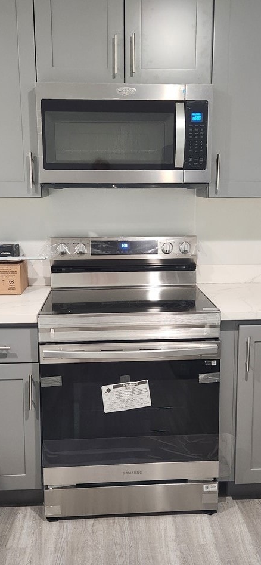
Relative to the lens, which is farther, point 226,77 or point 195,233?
point 195,233

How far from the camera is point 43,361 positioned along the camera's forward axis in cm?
209

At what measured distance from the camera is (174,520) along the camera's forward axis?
2.22 metres

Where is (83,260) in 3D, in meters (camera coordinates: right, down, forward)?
(-0.23, -0.11, 2.53)

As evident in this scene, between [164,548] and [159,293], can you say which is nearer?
[164,548]

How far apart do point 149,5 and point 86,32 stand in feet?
0.96

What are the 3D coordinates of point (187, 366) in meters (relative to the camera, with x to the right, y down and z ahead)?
(0.23, 0.35, 2.14)

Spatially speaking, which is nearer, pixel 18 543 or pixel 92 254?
pixel 18 543

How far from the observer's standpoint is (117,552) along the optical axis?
6.64 feet

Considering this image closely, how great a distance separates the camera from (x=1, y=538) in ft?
6.91

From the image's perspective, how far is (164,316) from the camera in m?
2.10

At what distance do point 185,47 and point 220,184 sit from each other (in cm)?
60

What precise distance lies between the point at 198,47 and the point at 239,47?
0.18 metres

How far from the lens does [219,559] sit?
1.97 m

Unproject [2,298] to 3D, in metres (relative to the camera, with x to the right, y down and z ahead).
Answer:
(-0.58, 0.07, 2.37)

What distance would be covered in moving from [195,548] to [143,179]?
1513mm

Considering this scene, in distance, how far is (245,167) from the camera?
92.9 inches

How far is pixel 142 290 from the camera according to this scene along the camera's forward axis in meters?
2.50

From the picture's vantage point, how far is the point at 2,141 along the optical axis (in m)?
2.29

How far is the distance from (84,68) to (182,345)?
48.9 inches

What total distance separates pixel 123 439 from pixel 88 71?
5.13ft
